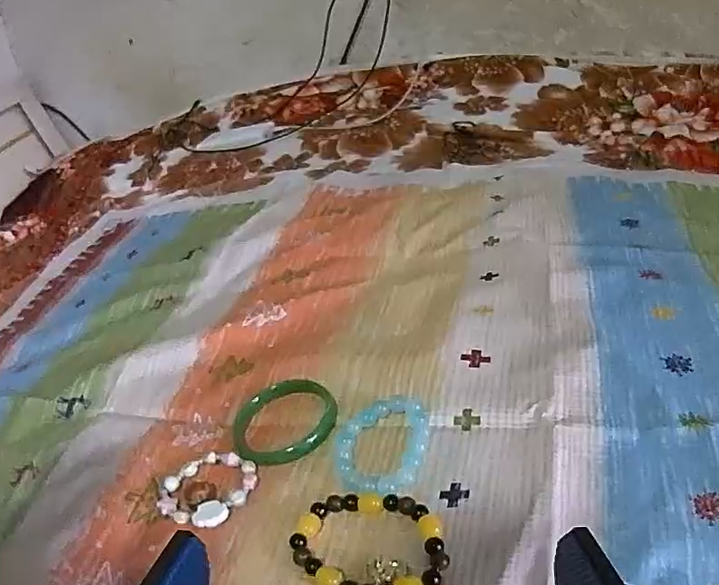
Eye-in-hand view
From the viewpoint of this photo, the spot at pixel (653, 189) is 574 millimetres away.
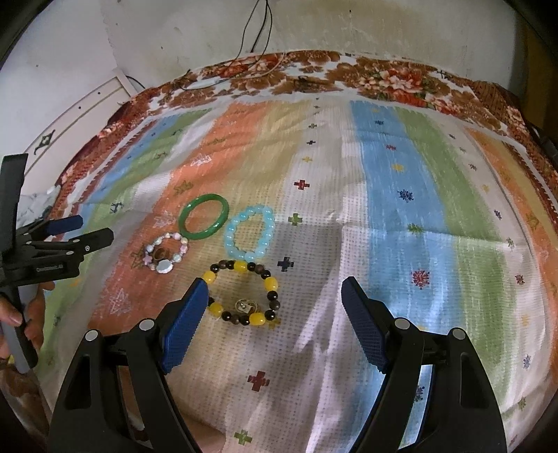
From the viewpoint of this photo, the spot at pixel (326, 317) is 176 millimetres away.
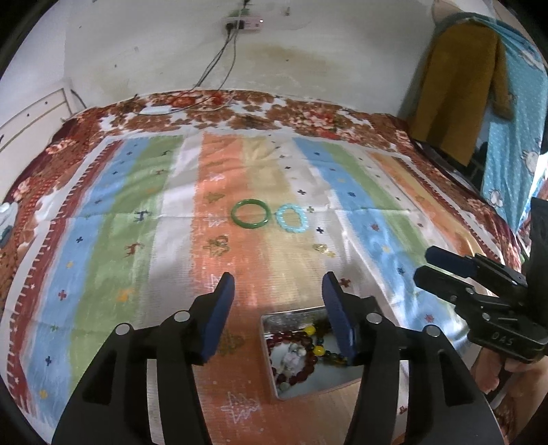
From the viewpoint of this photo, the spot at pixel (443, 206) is 618 millimetres away.
